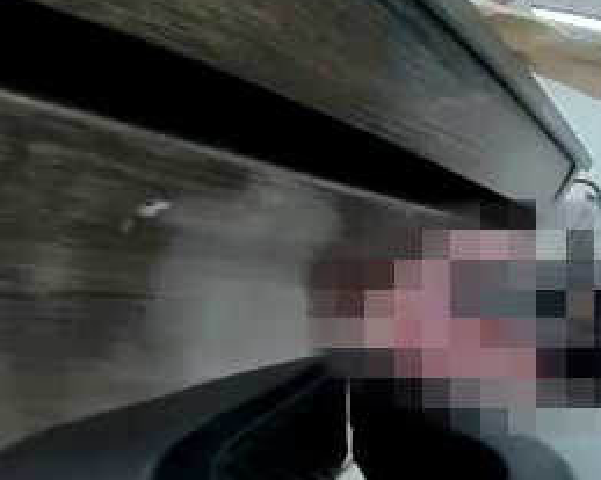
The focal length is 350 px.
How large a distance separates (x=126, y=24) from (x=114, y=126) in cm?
3.0

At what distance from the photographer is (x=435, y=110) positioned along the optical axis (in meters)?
0.137

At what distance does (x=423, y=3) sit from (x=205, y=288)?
140 mm

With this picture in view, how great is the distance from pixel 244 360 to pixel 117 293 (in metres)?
0.081

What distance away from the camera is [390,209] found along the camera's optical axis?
0.167 metres

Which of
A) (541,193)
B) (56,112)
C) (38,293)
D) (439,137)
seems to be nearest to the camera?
(56,112)

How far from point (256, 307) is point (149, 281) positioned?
0.052 m

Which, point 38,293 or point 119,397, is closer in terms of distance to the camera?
point 38,293

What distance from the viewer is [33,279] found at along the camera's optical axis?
0.109 metres

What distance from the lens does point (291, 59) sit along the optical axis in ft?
0.324

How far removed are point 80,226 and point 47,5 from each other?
6.6 centimetres

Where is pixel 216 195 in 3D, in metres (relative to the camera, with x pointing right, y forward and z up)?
(-0.030, 0.122, 0.015)

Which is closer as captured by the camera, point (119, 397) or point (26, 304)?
point (26, 304)

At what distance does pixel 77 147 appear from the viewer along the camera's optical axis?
93 millimetres

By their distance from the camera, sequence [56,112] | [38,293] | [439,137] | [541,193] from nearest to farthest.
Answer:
[56,112], [38,293], [439,137], [541,193]

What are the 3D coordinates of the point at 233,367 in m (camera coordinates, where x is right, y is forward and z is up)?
(-0.036, 0.184, -0.068)

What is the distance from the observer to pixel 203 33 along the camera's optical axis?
0.084 m

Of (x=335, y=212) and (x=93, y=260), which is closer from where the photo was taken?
(x=93, y=260)

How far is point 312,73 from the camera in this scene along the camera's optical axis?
0.342 feet

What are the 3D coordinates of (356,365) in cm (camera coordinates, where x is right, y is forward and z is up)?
(1.7, 10.6, -3.9)

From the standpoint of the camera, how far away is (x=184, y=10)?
79 mm

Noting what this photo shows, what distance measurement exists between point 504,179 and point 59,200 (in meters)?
0.225

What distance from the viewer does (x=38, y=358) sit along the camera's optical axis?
0.420ft
